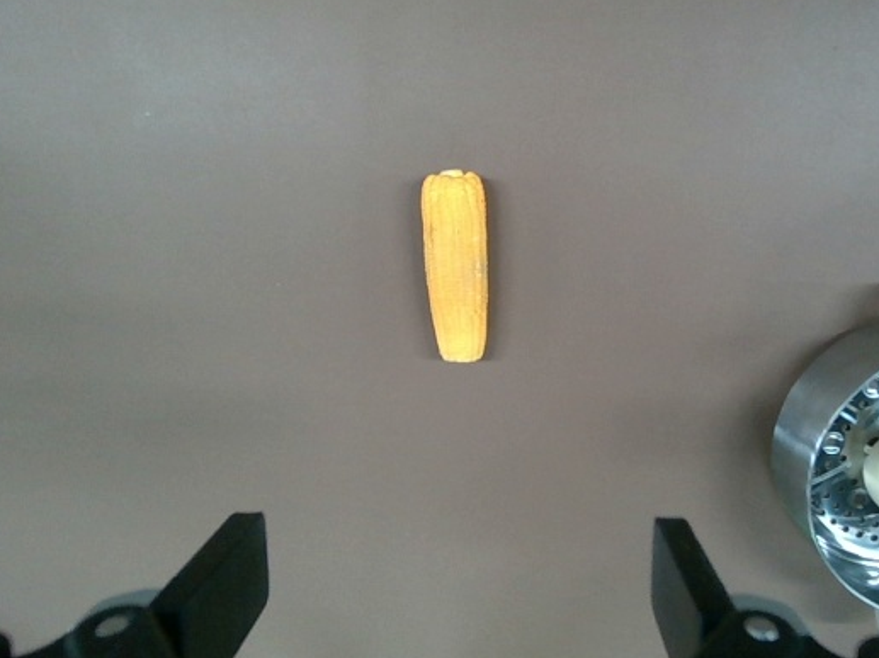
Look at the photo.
[request] The corn @ x=458, y=288: still ahead of the fingertips after they advance 230 mm in the direction they face?
[reply] Yes.
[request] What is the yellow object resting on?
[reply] It is resting on a plain grey-brown surface.
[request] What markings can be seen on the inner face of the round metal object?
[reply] Its inner face has many small holes.
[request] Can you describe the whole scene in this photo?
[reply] A yellow, corn-like object lies on a plain grey-brown surface. A round, shiny metal object with a perforated face is partly in view at the right edge. Two black gripper fingers reach in from the bottom corners.
[request] How far should the hand move laterally to line up with the corn @ x=458, y=288 (mm)?
[reply] 26 left
[request] How much up or down, in gripper terms, separates the jaws' aim from the corn @ x=458, y=288 (mm)?
[reply] 22 up
